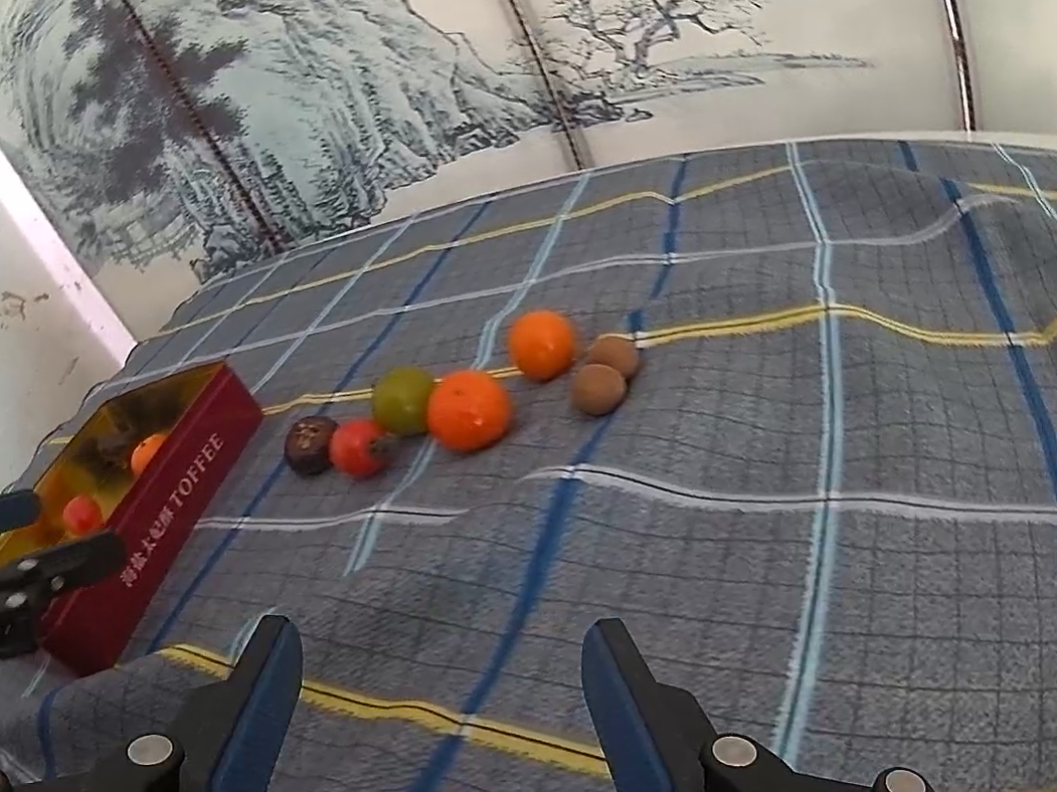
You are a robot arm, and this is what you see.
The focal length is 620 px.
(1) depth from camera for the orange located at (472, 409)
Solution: approx. 29 cm
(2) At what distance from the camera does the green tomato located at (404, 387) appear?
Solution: approx. 32 cm
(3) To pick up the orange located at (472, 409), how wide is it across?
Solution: approx. 4 cm
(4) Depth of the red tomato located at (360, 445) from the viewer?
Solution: approx. 31 cm
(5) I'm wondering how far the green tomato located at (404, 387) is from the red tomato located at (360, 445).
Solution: approx. 4 cm
